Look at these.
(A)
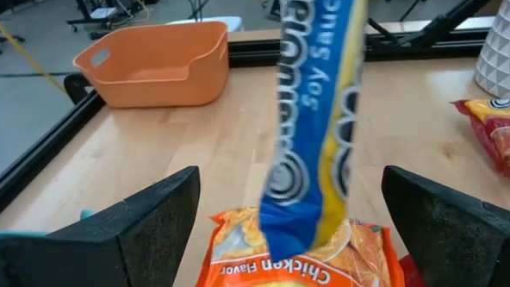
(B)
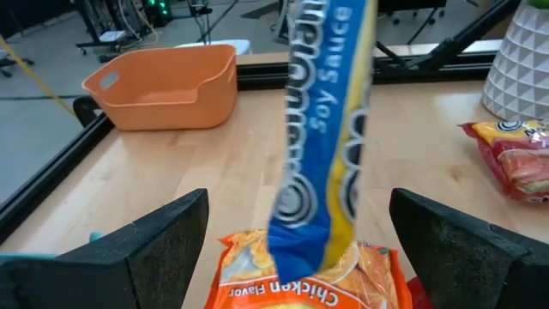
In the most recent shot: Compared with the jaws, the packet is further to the right in the image.
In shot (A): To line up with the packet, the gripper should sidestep right.
